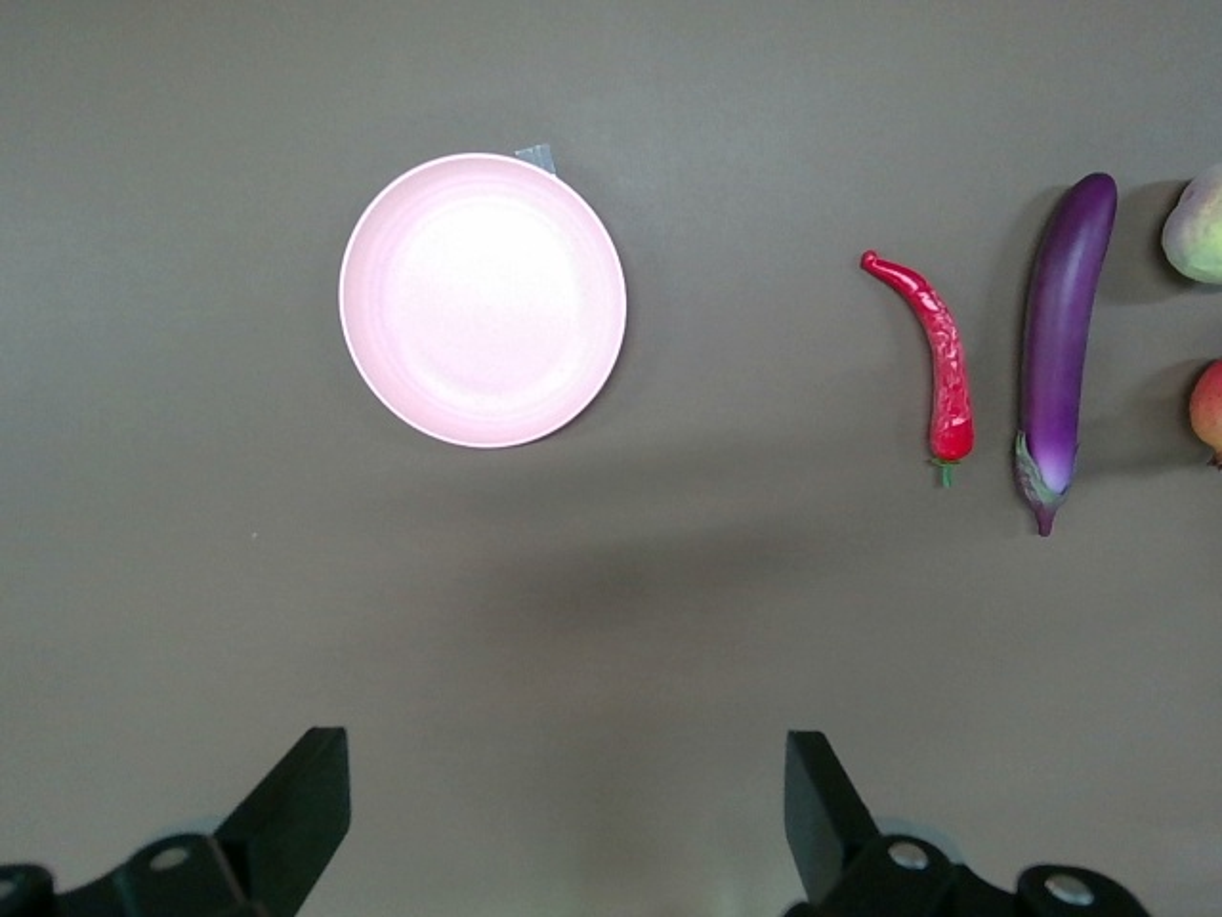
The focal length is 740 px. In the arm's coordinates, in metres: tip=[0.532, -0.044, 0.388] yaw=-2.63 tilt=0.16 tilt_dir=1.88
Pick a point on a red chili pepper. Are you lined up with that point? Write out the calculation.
Red chili pepper: at (951, 434)
Spot straight below the gripper: (619, 421)
Gap right in the picture ≈ 0.237 m
Gap up in the picture ≈ -0.008 m
Picture right, in the arm's axes = (cos(yaw), sin(yaw)) = (cos(-2.63), sin(-2.63)) = (-0.872, -0.490)
Picture up, in the arm's axes = (-sin(yaw), cos(yaw)) = (0.490, -0.872)
Move = gap right × picture right + gap up × picture up = 0.237 × (-0.872, -0.490) + (-0.008) × (0.490, -0.872) = (-0.211, -0.109) m
New position = tip + move = (0.532, -0.044) + (-0.211, -0.109) = (0.321, -0.153) m
Distance to move = √((-0.211)² + (-0.109)²) = 0.237 m
Lined up (within 0.02 m)? 0.237 ≥ 0.02, so no
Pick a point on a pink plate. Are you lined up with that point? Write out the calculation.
Pink plate: at (482, 277)
Spot straight below the gripper: (619, 421)
Gap right in the picture ≈ -0.094 m
Gap up in the picture ≈ 0.104 m
Picture right, in the arm's axes = (cos(yaw), sin(yaw)) = (cos(-2.63), sin(-2.63)) = (-0.872, -0.490)
Picture up, in the arm's axes = (-sin(yaw), cos(yaw)) = (0.490, -0.872)
Move = gap right × picture right + gap up × picture up = -0.094 × (-0.872, -0.490) + 0.104 × (0.490, -0.872) = (0.133, -0.045) m
New position = tip + move = (0.532, -0.044) + (0.133, -0.045) = (0.665, -0.089) m
Distance to move = √(0.133² + (-0.045)²) = 0.140 m
Lined up (within 0.02 m)? 0.140 ≥ 0.02, so no
